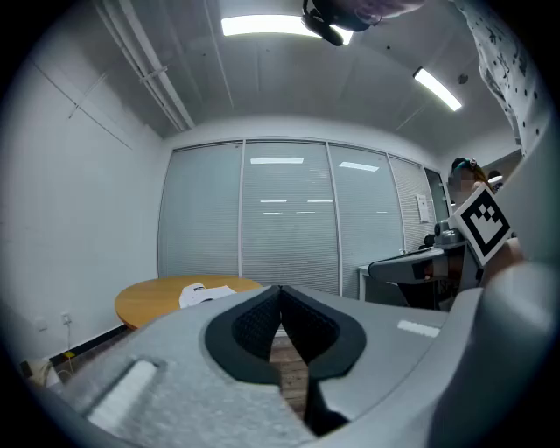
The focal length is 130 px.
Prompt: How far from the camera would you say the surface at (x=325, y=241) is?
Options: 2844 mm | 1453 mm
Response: 1453 mm

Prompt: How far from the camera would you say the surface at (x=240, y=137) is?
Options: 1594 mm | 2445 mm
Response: 1594 mm

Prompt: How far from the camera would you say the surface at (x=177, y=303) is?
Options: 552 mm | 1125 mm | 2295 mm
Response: 552 mm

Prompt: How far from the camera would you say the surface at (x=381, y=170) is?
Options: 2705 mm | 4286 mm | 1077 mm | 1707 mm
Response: 1707 mm

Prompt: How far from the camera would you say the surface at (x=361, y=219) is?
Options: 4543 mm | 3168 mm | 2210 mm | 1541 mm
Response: 1541 mm

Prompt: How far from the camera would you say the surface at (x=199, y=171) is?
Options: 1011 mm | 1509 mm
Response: 1509 mm

